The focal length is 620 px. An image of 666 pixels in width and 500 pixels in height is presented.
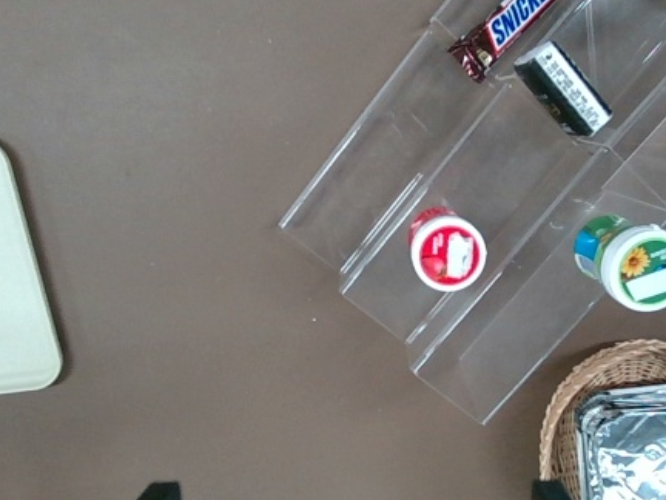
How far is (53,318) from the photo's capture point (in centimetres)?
62.6

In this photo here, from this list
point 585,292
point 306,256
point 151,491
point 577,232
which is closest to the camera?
point 151,491

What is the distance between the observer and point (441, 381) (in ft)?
1.955

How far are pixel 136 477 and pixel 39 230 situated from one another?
27.7 centimetres

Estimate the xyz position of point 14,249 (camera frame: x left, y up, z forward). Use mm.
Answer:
(294, 0, 609)

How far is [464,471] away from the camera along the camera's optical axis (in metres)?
0.637

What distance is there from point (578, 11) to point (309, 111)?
0.254 meters

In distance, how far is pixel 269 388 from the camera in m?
0.630

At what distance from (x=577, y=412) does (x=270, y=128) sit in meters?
0.398

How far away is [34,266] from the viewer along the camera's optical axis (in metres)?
0.612

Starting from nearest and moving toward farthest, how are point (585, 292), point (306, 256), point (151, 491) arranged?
point (151, 491), point (585, 292), point (306, 256)

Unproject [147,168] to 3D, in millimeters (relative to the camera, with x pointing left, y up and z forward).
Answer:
(169, 74, 590)

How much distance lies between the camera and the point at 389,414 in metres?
0.627

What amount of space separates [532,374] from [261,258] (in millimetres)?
289

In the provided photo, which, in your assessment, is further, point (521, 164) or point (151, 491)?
point (521, 164)

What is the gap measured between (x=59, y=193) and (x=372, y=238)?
291mm

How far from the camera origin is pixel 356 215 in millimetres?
585

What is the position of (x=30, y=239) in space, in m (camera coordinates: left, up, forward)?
(0.279, 0.008, 0.608)

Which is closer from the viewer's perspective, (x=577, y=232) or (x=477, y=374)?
(x=577, y=232)

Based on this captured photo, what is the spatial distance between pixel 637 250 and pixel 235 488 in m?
0.484

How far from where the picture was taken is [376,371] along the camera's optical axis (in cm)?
61.9

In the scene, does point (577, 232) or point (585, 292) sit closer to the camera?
point (577, 232)

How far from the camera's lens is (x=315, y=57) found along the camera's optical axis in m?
0.560
